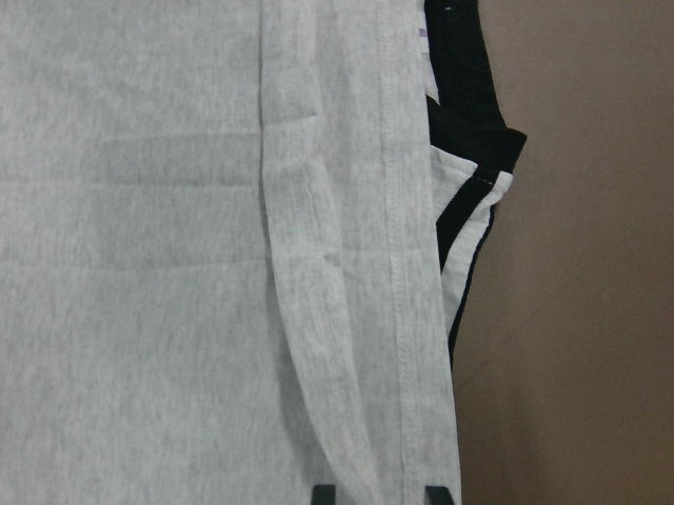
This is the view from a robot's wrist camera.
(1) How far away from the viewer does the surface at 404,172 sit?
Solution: 23.0 centimeters
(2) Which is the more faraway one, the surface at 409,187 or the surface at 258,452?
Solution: the surface at 409,187
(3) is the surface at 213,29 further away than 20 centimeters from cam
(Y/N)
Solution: Y
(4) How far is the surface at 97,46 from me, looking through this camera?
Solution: 25.7 centimeters
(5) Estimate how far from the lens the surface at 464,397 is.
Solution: 21.4 centimeters
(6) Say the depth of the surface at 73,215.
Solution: 23.5 centimeters
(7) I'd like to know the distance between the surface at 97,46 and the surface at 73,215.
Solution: 9.3 centimeters
